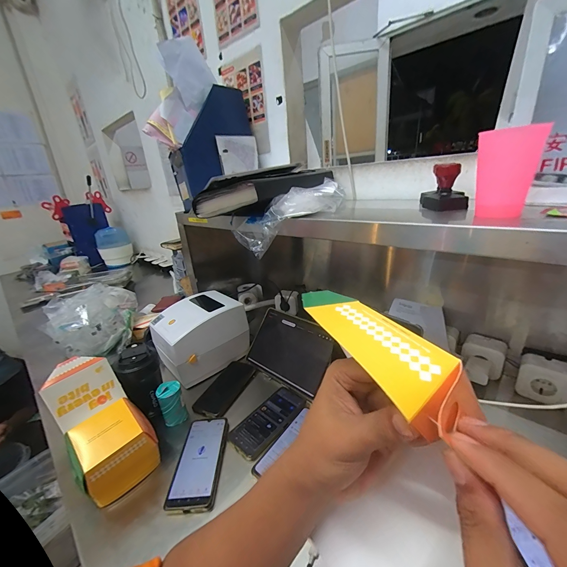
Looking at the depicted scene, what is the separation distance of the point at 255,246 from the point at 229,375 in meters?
0.358

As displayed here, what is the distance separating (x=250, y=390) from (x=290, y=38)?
98.9 cm

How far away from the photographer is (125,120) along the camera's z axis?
5.792 ft

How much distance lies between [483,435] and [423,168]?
660 mm

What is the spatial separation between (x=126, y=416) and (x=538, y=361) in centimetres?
83.4

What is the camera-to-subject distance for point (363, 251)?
94.7cm

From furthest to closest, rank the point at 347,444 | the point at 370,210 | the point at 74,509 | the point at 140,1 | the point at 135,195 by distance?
the point at 135,195 → the point at 140,1 → the point at 74,509 → the point at 370,210 → the point at 347,444

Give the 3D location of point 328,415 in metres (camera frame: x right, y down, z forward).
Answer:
(0.034, 0.100, 0.208)

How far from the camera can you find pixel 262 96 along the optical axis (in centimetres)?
90.4

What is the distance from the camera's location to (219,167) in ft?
2.963

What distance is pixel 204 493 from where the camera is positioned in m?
0.464

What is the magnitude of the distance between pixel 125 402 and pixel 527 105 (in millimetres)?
856

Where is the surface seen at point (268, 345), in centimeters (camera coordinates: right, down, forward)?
(-4.4, 17.7, 78.6)

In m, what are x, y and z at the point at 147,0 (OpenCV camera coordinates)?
(-0.601, -1.249, 1.211)

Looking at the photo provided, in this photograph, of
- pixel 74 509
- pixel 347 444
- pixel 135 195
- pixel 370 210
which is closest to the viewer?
pixel 347 444

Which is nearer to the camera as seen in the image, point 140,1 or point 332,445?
point 332,445

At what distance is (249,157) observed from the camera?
0.924 m

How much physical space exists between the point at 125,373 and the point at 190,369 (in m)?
0.158

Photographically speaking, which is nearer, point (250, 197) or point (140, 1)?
point (250, 197)

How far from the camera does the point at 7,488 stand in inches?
42.15

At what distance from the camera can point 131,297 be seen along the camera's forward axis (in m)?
1.061

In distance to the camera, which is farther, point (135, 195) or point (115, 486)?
point (135, 195)

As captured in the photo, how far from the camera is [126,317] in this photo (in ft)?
3.134
